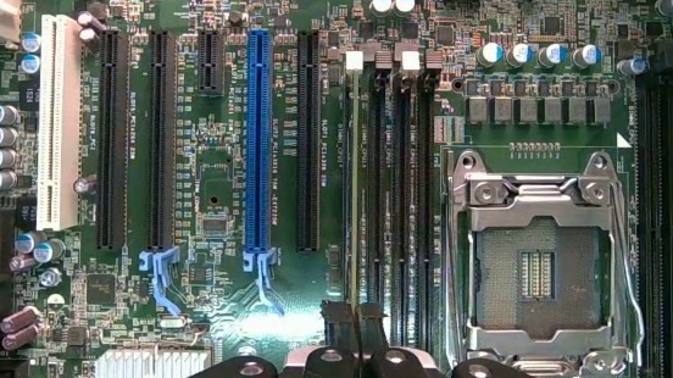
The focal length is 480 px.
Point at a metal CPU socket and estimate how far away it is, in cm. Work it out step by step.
Position in the image: (539, 262)
Edges: (450, 270), (631, 273)
Apparent span = sqrt((631 - 450)**2 + (273 - 270)**2) = 181 px
Physical span ~ 7.5 cm
Distance = focal length * physical span / apparent span = 480 * 7.5 / 181 = 19.9 cm
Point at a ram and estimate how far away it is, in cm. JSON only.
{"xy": [351, 201], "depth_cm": 20.0}
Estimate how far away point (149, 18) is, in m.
0.205
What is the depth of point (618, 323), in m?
0.197
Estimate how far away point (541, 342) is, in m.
0.196
